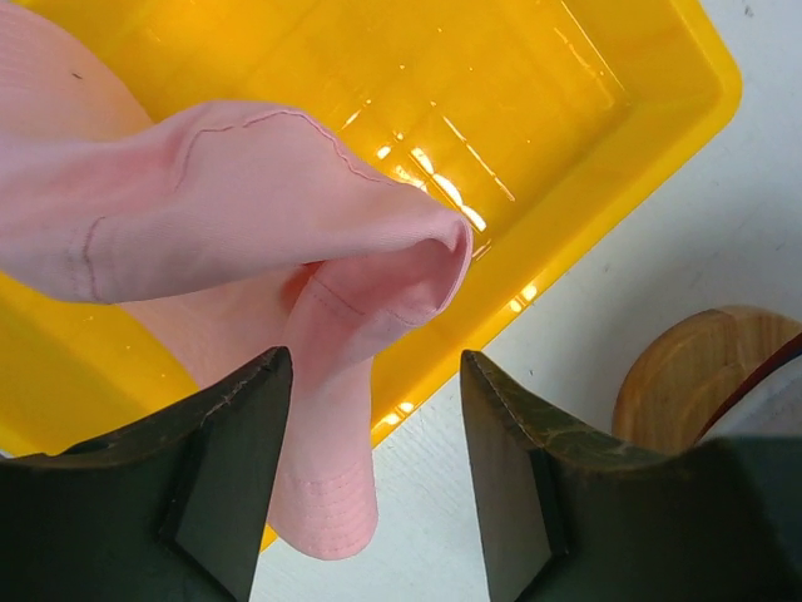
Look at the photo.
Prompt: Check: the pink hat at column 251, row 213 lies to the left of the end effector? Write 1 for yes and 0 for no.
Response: 1

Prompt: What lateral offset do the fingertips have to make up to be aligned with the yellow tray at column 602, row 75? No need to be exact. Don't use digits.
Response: Twelve centimetres to the right

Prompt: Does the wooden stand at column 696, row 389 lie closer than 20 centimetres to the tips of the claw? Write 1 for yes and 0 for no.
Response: 0

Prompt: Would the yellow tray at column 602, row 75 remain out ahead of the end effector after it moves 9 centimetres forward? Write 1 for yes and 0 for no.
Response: 1

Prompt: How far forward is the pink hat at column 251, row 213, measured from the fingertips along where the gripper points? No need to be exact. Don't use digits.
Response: Three centimetres

